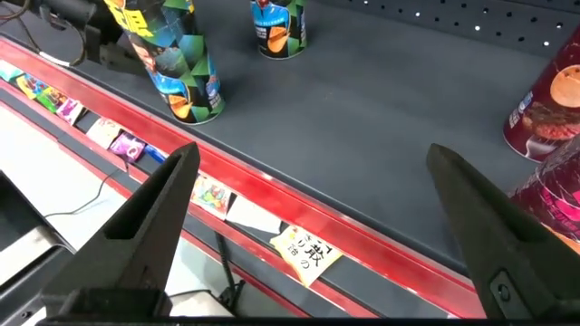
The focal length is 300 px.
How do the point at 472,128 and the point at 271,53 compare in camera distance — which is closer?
the point at 472,128

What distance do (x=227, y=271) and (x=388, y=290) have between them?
25.87 inches

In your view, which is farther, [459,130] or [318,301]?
[318,301]

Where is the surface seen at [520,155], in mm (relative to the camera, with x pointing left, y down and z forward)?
(-225, -10, 285)

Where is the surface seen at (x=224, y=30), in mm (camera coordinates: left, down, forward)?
(95, -203, 448)

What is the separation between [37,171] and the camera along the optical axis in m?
1.54

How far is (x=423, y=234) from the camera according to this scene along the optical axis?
0.815ft

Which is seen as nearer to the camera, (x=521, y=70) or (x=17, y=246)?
(x=521, y=70)

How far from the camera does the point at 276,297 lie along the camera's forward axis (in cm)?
103.1

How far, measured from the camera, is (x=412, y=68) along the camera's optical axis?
366 millimetres

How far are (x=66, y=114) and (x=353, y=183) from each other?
3.635 feet

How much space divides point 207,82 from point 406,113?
0.22 m

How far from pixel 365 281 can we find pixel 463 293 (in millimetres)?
426

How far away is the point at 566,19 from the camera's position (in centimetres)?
32.7

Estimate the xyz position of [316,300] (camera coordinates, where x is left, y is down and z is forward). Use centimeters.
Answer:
(-9.9, 45.7, 100.6)

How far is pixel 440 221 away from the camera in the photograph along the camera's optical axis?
0.834ft

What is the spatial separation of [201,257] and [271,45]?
3.470 feet

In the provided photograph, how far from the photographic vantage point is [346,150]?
304 mm

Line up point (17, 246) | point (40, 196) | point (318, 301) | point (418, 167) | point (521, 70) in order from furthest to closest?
point (40, 196) > point (318, 301) > point (17, 246) > point (521, 70) > point (418, 167)

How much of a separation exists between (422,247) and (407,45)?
27.4 centimetres

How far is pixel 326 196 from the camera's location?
0.28 meters

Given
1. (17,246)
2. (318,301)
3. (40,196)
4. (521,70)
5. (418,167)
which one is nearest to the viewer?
(418,167)

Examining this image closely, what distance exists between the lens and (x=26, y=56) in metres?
0.47
